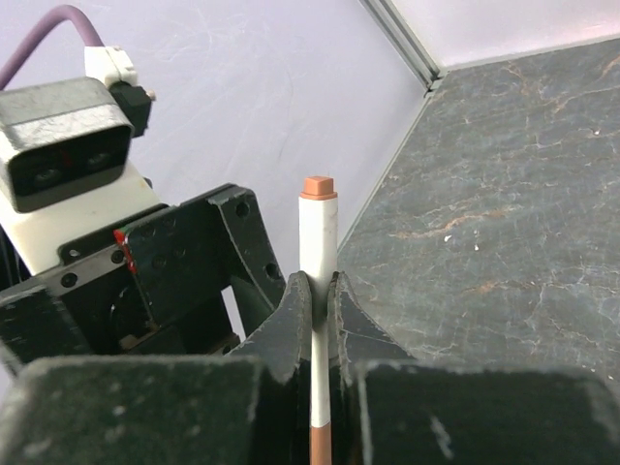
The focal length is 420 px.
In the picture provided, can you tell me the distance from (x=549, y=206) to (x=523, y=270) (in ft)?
0.27

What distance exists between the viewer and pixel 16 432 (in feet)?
0.10

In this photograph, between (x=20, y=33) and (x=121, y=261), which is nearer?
(x=121, y=261)

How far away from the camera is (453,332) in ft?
1.49

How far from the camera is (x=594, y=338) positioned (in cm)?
35.2

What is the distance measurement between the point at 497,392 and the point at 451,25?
778 mm

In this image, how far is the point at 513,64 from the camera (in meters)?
0.62

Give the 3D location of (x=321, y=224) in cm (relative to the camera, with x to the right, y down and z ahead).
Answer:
(0.4, -0.3, 13.6)

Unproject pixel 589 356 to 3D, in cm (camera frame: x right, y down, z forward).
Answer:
(24.1, 10.7, 34.8)

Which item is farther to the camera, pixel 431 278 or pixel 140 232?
pixel 431 278

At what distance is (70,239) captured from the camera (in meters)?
0.17

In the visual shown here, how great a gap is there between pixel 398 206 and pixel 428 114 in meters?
0.19

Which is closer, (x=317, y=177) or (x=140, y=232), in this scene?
(x=317, y=177)

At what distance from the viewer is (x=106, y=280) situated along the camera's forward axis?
0.574 feet

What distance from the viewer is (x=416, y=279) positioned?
53.4 centimetres

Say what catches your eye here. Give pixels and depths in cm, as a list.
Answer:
- barrel [318,242]: 13.8 cm
- brown cap [318,186]: 13.4 cm

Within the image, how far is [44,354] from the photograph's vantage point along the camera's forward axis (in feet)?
0.48

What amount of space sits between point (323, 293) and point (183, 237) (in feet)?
0.31
